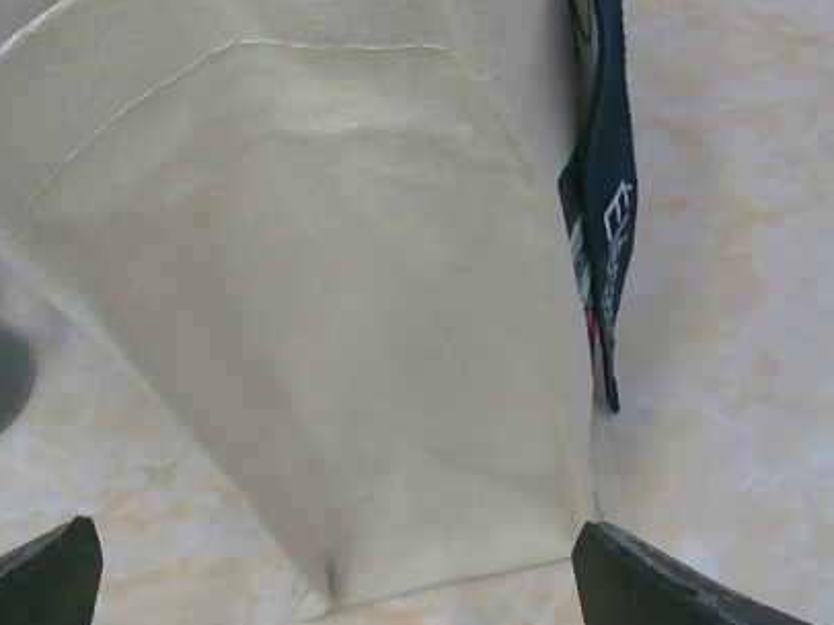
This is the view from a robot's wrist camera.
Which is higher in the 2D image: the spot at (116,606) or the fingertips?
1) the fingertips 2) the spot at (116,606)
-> 1
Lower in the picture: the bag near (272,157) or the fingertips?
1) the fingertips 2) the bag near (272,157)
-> 1
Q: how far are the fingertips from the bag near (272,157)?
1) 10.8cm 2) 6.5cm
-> 1
